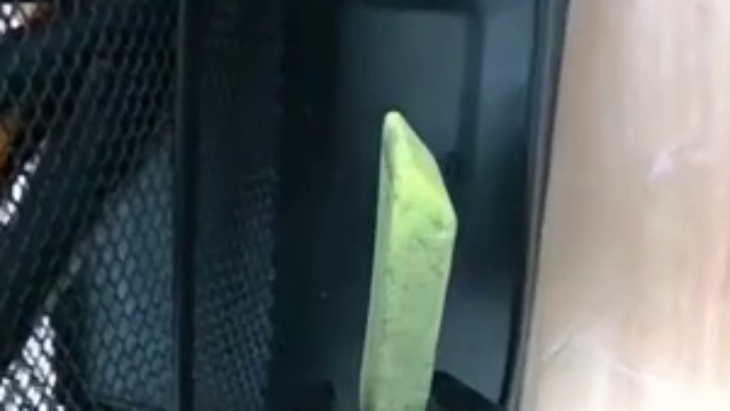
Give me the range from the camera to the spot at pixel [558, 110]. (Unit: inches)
Close to 5.4in.
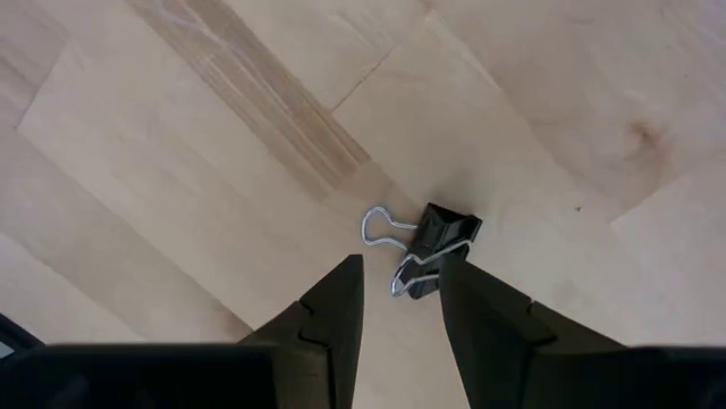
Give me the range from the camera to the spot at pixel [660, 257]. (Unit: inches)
Close to 5.3in.
